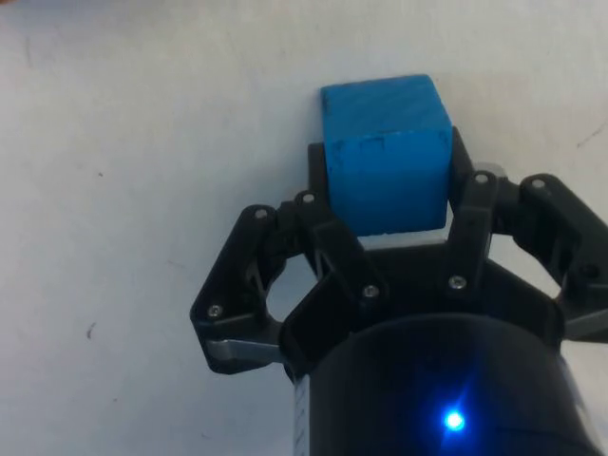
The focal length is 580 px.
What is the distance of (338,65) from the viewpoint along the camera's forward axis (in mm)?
255

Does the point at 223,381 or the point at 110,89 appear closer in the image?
the point at 110,89

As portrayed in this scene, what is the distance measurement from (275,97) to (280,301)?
13.2 centimetres

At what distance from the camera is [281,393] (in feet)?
1.313

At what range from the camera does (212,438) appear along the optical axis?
16.93 inches

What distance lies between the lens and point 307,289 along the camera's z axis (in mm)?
341

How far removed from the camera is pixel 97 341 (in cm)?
36.2

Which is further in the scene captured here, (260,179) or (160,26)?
(260,179)

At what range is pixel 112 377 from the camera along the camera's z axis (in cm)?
38.4

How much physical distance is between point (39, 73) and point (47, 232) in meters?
0.090

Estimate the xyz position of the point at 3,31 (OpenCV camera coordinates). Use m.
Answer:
(-0.126, -0.086, 0.242)

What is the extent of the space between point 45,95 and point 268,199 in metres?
0.113

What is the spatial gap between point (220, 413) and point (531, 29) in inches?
12.25

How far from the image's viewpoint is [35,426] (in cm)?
41.6

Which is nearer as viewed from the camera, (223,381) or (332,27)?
(332,27)

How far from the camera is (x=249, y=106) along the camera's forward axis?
10.49 inches

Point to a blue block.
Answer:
[386,153]

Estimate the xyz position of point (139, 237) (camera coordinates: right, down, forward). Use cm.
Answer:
(-9.0, 0.0, 31.2)
